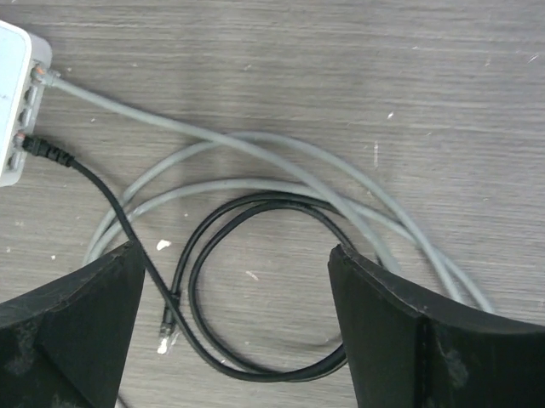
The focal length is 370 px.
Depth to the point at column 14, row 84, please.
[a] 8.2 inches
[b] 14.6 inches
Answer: [a]
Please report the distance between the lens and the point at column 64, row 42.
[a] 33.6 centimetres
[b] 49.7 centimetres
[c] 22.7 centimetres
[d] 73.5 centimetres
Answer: [c]
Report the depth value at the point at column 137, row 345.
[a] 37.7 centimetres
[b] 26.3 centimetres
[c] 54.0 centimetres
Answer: [b]
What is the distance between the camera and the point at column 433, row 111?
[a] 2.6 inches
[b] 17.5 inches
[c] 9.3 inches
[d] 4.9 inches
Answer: [c]
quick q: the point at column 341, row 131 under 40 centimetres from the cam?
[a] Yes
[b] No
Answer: [a]
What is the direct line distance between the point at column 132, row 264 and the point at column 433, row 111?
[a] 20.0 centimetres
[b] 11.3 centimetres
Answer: [a]
